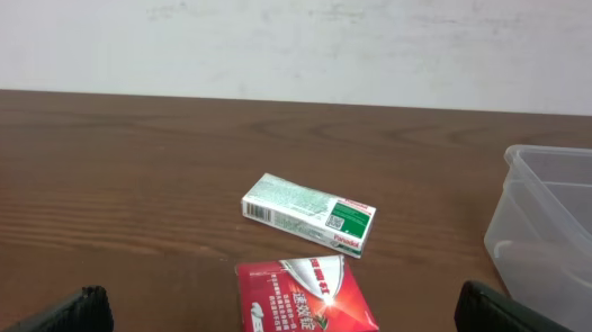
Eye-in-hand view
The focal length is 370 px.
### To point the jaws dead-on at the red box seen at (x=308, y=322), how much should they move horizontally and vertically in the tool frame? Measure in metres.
right by 0.022 m; down by 0.116 m

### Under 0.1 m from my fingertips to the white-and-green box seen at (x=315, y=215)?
no

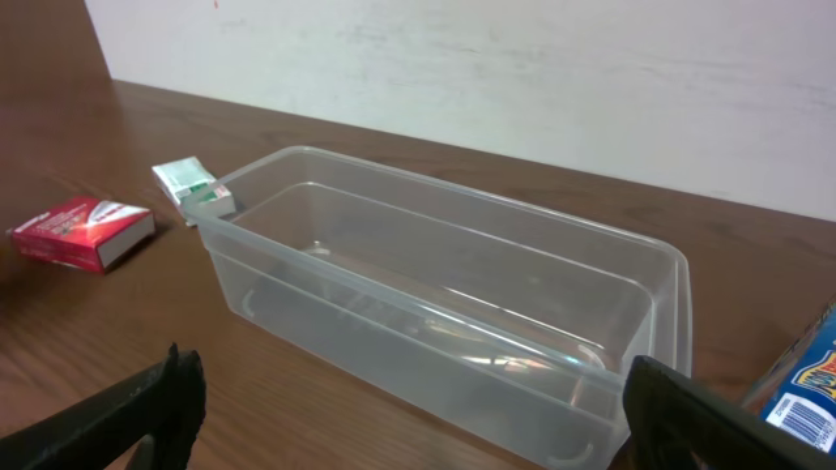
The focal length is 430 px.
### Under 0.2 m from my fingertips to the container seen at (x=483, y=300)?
no

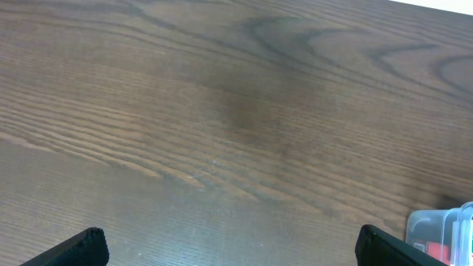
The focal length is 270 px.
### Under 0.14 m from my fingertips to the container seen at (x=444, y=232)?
no

